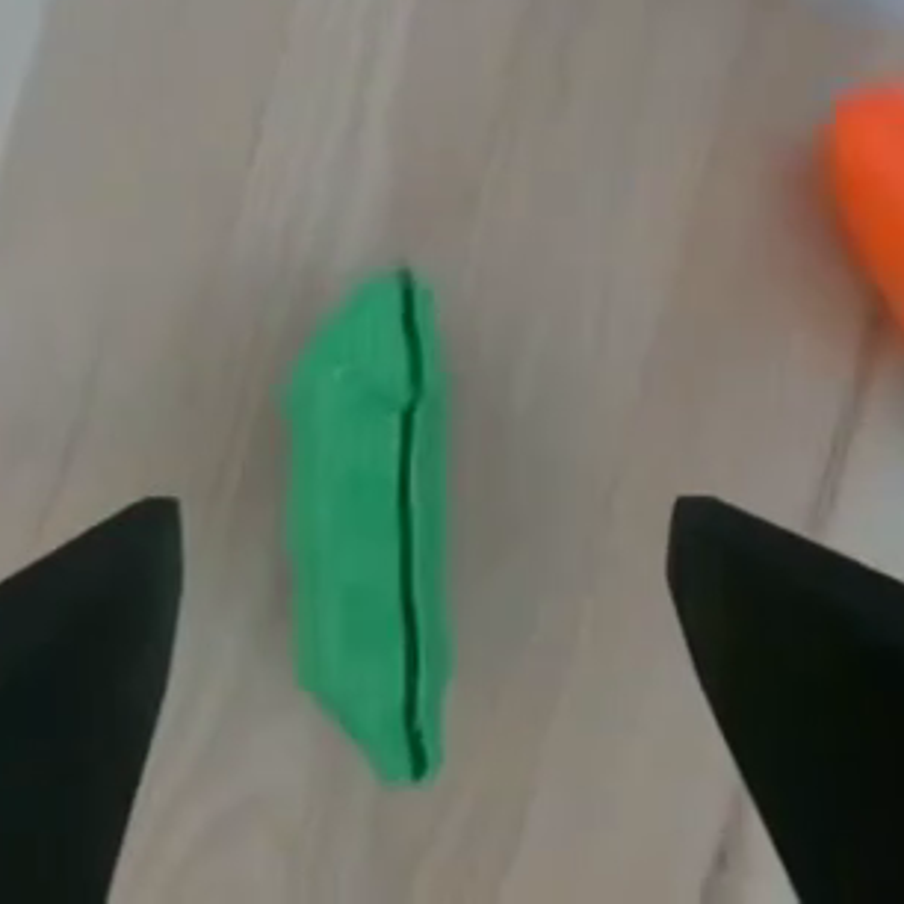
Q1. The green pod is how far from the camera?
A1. 18.3 cm

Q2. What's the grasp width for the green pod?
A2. 3.1 cm

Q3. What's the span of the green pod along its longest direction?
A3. 9.5 cm

